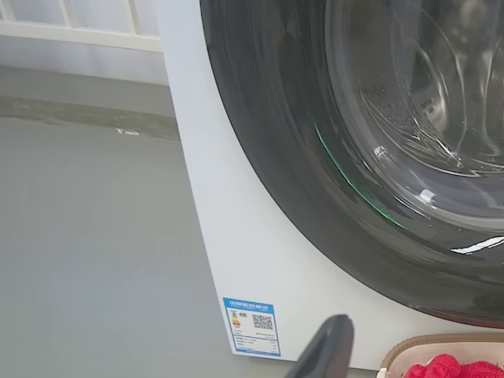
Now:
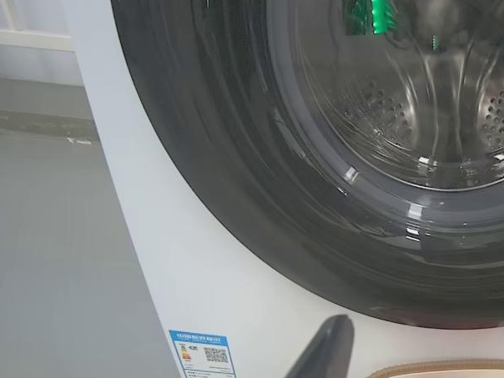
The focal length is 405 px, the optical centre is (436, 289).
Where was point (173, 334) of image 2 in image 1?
[226, 301]
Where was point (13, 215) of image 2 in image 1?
[72, 198]
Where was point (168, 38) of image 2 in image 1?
[246, 38]
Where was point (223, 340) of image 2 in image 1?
[270, 308]
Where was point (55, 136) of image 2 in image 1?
[106, 127]
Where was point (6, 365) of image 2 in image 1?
[72, 329]
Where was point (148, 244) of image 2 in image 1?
[211, 218]
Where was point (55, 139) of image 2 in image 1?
[106, 130]
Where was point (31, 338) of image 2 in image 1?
[93, 306]
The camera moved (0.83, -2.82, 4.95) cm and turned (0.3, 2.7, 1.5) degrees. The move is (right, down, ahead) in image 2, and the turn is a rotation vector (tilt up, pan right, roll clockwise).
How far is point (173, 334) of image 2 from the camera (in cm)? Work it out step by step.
In image 1: (226, 301)
Lens distortion: too large to triangulate
Depth: about 49.6 cm
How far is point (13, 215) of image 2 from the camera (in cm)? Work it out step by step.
In image 1: (72, 198)
Lens distortion: too large to triangulate
Depth: about 83.8 cm
